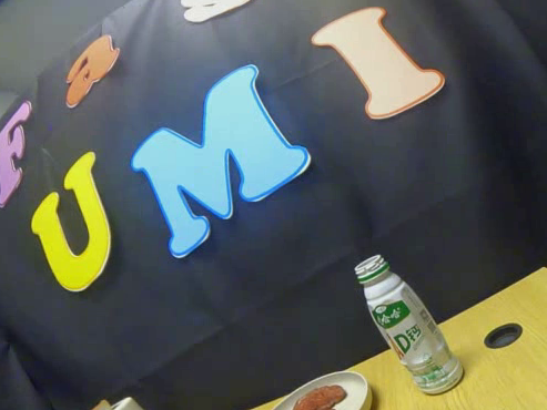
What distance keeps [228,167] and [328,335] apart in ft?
1.378

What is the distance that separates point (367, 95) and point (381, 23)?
0.679 ft

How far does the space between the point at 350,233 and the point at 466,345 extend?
305mm

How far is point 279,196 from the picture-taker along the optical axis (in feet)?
2.251

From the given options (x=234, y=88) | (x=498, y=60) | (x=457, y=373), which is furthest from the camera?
(x=234, y=88)

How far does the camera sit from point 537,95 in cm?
53.2

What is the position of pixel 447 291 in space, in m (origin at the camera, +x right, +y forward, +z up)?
(0.307, 0.576, -0.176)

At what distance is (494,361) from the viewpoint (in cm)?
32.7

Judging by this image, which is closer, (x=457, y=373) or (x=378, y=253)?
(x=457, y=373)

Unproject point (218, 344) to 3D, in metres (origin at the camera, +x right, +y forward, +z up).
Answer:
(-0.133, 0.703, -0.312)

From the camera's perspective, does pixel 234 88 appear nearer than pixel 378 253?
No

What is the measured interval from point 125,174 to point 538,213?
88.0cm

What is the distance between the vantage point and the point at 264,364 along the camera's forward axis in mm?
671

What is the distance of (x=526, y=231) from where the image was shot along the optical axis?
21.39 inches

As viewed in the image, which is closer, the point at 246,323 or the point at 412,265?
the point at 412,265

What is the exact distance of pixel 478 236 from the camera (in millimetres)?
569

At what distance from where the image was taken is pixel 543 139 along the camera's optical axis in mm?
535

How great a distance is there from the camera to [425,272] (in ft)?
1.941

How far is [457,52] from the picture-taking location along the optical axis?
607 mm

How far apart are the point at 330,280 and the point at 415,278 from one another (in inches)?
6.16

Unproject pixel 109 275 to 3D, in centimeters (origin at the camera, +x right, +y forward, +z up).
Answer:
(-40.8, 80.1, -15.7)

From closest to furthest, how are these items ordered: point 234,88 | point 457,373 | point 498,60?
point 457,373 → point 498,60 → point 234,88

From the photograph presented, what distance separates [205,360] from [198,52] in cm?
78.6
